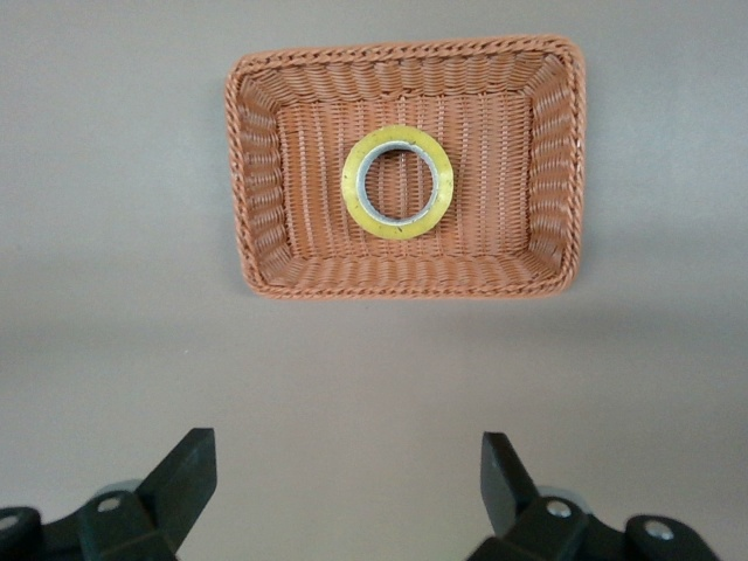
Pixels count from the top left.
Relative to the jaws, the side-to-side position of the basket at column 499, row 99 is 5 in right.
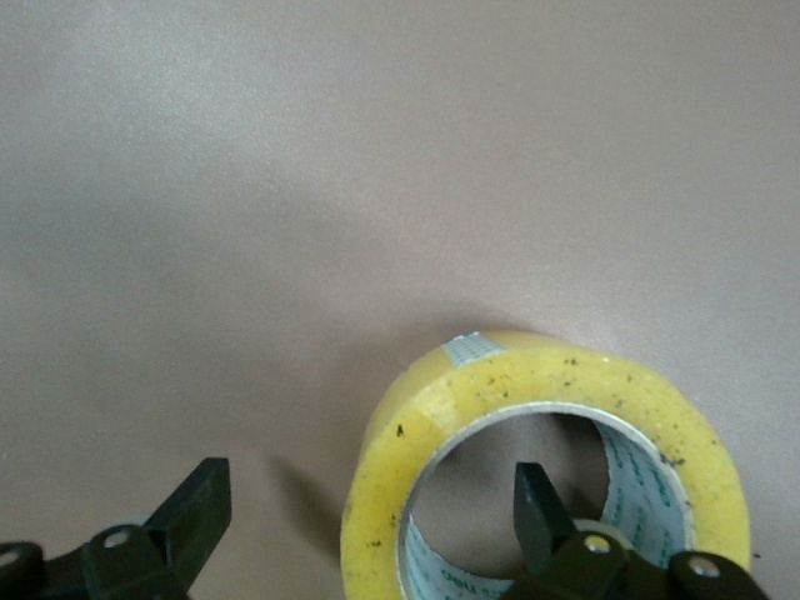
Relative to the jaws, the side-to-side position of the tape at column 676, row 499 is 3 in right.
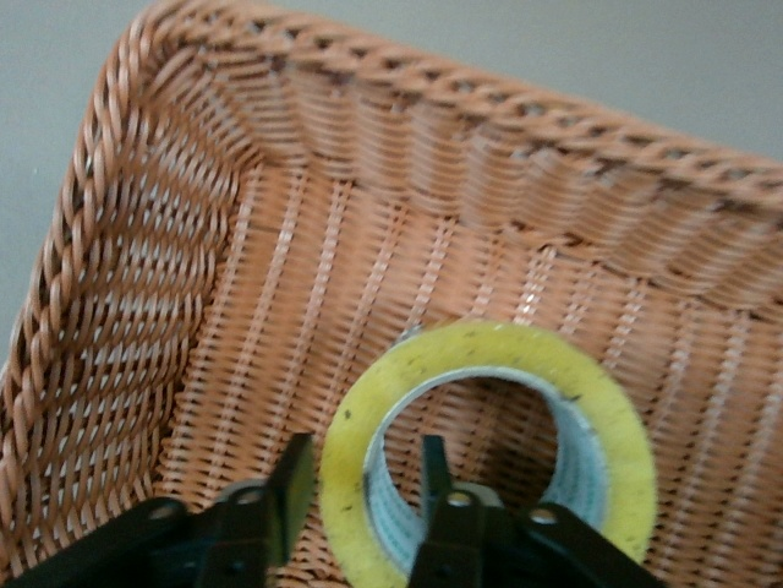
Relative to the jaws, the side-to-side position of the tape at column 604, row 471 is 3 in right.
